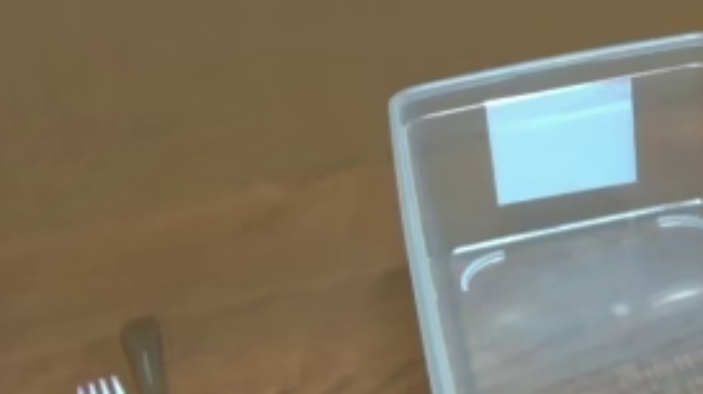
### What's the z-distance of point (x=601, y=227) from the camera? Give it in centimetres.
About 47 centimetres.

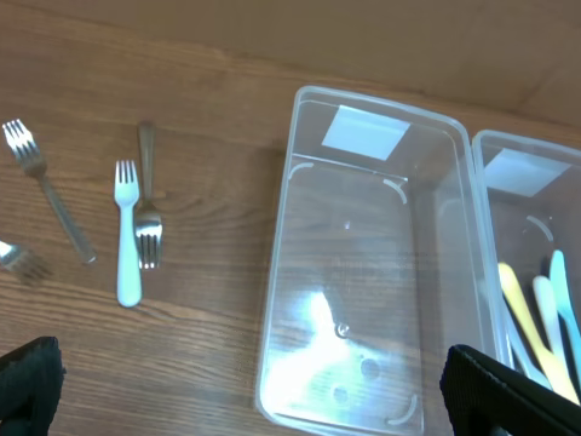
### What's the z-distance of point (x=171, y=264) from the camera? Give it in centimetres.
About 38 centimetres.

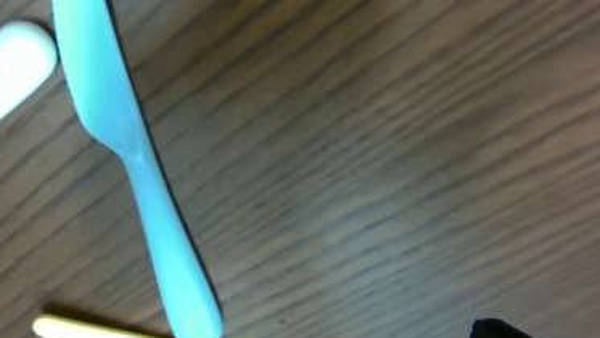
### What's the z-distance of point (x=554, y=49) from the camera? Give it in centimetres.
About 20 centimetres.

